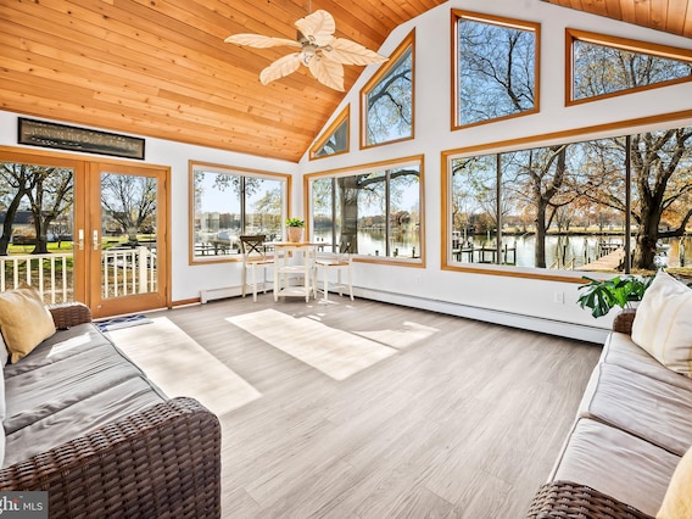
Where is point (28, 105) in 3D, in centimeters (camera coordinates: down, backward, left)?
(-165, -402, 340)

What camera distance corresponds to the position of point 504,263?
4.48 m

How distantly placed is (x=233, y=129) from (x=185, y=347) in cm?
338

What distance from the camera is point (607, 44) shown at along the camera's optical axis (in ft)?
11.7

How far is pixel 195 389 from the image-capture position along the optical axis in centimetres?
273

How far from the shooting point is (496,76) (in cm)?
446

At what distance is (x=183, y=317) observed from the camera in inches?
190

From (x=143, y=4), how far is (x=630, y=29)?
461 centimetres

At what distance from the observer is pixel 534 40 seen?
4.08 meters

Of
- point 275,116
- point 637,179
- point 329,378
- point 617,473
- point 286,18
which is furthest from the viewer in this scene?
point 275,116

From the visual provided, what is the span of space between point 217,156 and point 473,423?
5.21m

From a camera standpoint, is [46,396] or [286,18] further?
[286,18]

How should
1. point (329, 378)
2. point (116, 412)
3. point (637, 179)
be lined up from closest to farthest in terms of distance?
point (116, 412) → point (329, 378) → point (637, 179)

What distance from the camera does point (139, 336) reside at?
13.1 feet

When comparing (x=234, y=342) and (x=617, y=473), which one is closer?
(x=617, y=473)

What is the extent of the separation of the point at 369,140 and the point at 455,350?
3.69 meters

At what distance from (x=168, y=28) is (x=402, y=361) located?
409 cm

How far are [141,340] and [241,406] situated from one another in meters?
2.00

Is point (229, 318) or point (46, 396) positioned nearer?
point (46, 396)

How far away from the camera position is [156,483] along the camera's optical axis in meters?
1.05

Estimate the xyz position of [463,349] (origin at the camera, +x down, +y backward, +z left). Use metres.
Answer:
(0.87, -3.55, -1.14)

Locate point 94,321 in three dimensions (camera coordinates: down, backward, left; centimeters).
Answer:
(75, -456, 306)

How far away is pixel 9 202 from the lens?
4088mm
